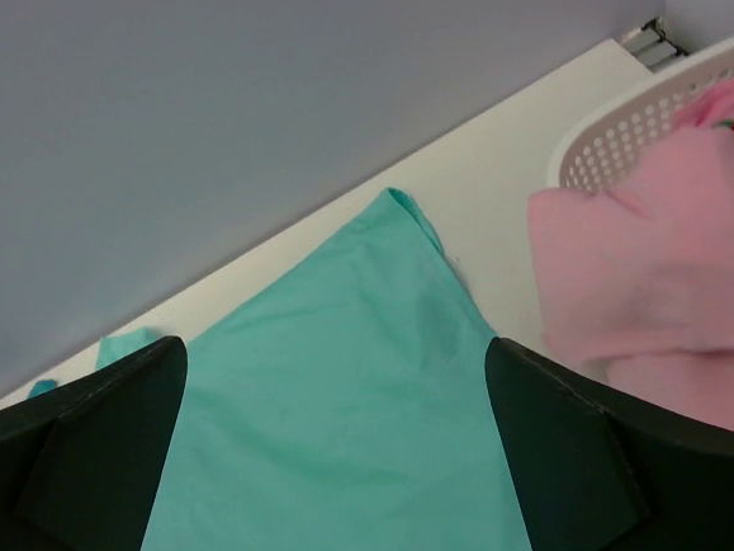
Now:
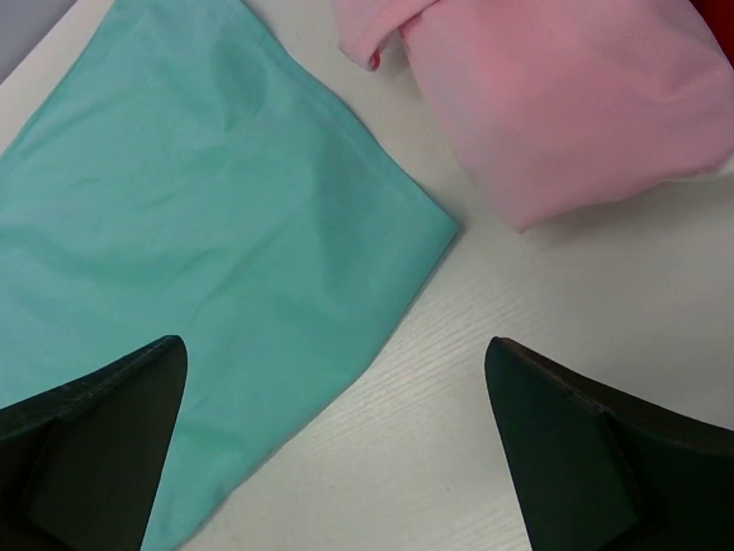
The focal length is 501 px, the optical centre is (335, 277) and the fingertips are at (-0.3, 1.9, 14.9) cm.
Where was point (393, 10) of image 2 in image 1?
[608, 344]
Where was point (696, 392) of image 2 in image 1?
out of view
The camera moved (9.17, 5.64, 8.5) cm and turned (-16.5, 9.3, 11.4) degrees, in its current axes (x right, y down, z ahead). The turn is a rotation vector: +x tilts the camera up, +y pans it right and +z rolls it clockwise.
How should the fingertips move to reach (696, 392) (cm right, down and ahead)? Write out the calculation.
Same point in image 1: out of view, so can't triangulate
Estimated depth ≈ 25.2 cm
Right of the camera ≈ 18.4 cm
Down from the camera ≈ 5.9 cm
Offset = (right, down, depth) − fingertips = (18.4, 5.9, 25.2) − (-0.3, 1.9, 14.9) = (18.7, 4.0, 10.3) cm
Would the fingertips close on that exact spot? no
